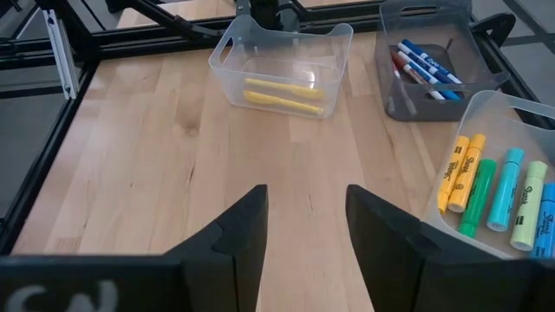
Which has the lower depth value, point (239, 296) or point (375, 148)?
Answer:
Point (239, 296)
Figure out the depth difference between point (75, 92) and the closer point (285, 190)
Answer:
13.6cm
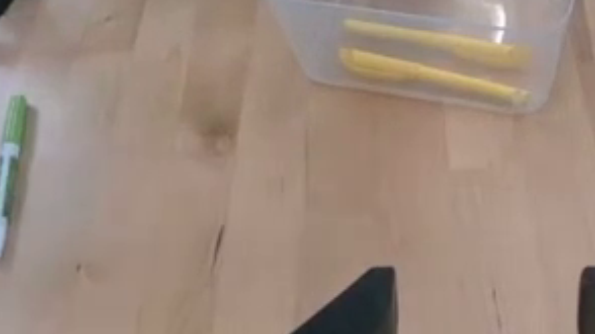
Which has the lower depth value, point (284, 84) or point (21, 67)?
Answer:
Point (284, 84)
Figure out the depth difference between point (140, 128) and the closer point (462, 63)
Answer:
7.4cm
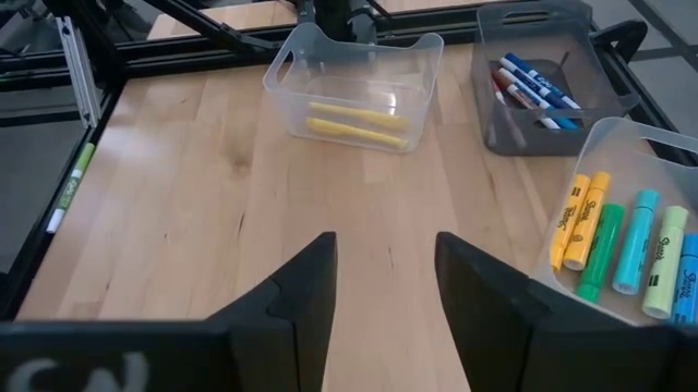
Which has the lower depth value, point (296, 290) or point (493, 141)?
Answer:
Point (296, 290)
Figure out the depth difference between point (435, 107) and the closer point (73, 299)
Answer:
11.0cm
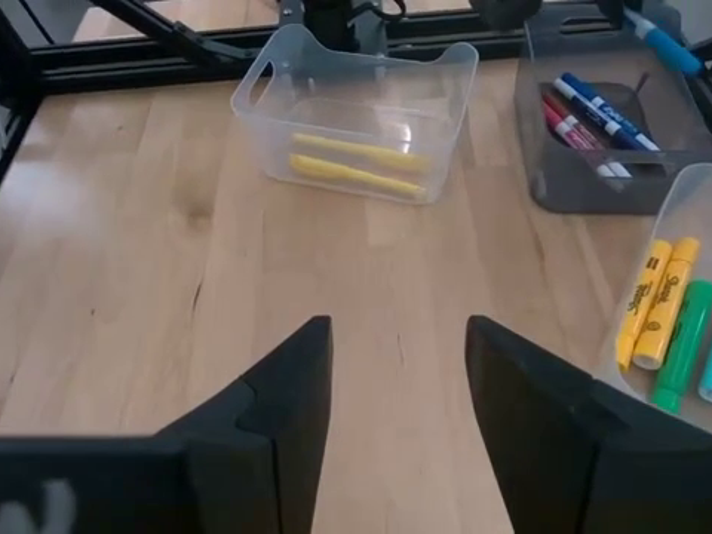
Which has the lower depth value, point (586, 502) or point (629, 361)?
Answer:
Point (586, 502)
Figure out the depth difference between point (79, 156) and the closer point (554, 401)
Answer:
43.2cm
